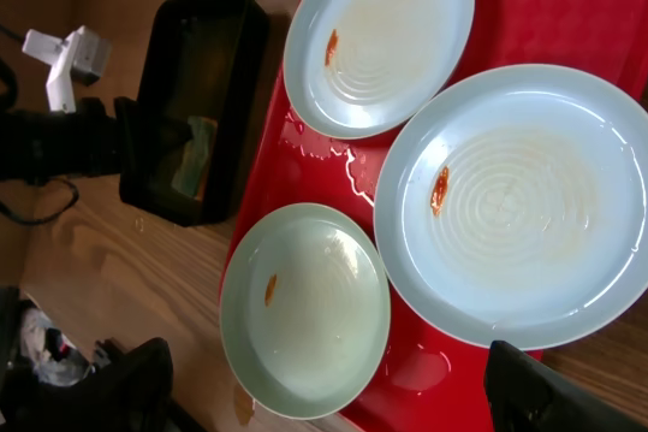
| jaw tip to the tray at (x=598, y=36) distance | 28.3 cm |
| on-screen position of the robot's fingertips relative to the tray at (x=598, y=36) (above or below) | below |
